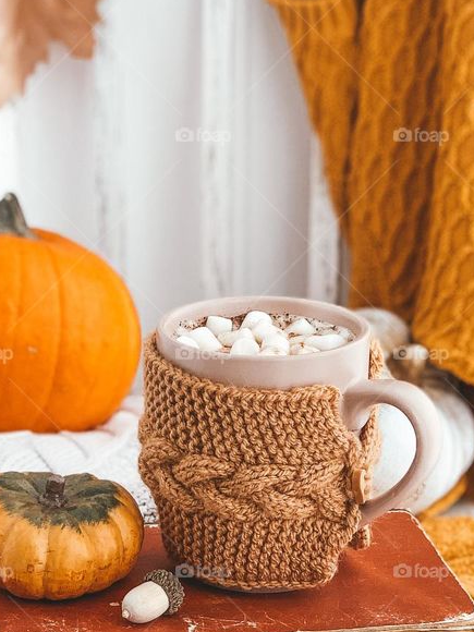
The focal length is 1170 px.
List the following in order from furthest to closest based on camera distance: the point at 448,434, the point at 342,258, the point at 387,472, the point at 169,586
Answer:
the point at 342,258 > the point at 448,434 > the point at 387,472 > the point at 169,586

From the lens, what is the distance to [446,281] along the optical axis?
91 centimetres

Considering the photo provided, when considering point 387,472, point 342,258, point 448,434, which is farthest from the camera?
point 342,258

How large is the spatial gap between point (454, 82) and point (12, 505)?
1.77 ft

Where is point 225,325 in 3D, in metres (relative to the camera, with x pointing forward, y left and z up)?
(0.56, 0.01, 0.00)

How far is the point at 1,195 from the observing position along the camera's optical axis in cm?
111

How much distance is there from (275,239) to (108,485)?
0.59 m

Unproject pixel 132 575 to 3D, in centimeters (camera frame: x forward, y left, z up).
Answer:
(54, 5, -12)

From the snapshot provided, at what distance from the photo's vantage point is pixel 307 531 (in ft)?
1.69

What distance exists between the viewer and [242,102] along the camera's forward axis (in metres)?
1.08

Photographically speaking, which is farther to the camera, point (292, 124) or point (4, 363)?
point (292, 124)

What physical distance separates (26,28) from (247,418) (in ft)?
2.11

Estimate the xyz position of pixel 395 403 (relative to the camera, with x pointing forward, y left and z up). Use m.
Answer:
(0.53, -0.07, -0.04)

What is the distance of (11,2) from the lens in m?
1.03

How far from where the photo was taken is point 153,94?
3.55 ft

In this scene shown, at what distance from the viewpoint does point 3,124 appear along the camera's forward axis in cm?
108

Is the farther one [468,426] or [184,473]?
[468,426]

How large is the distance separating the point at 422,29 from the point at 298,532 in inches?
22.0

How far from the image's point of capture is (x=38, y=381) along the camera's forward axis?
842mm

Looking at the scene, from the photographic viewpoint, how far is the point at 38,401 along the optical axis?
0.85 meters

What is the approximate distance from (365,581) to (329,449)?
7 cm

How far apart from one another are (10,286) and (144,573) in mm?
345
